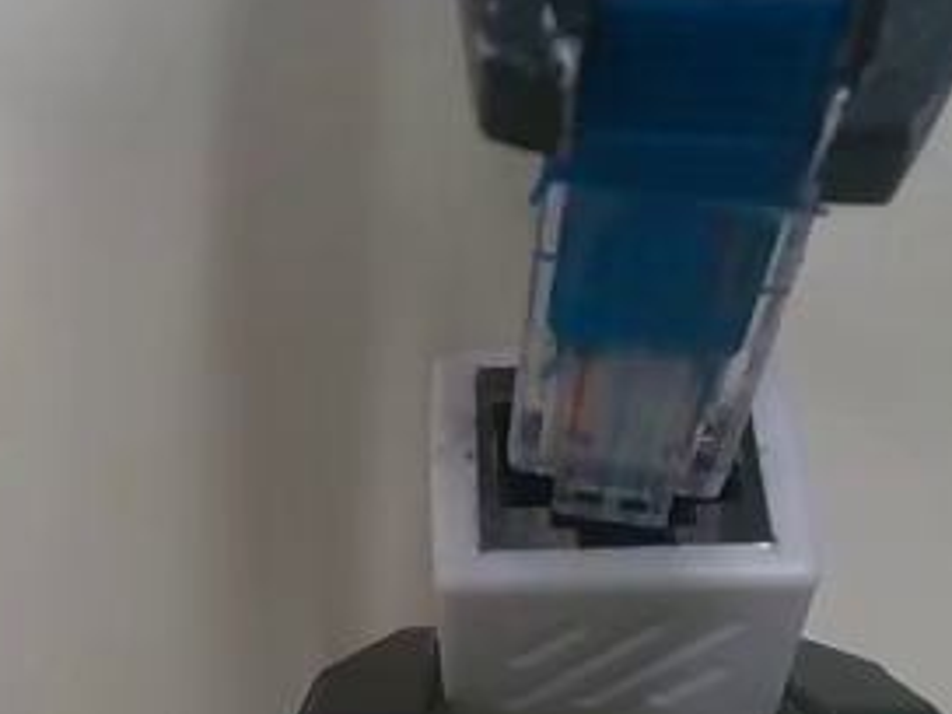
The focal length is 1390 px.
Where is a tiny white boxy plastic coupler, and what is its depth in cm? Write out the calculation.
Pixel: (621, 659)
Endpoints: (439, 616), (806, 616)
Size in the image = 806 - 439 = 367 px
True size: about 2.0 cm
Distance = focal length * true size / size in the image = 1390 * 2.0 / 367 = 7.6 cm
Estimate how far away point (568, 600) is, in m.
0.075
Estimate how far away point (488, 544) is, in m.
0.077
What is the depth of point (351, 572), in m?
0.113
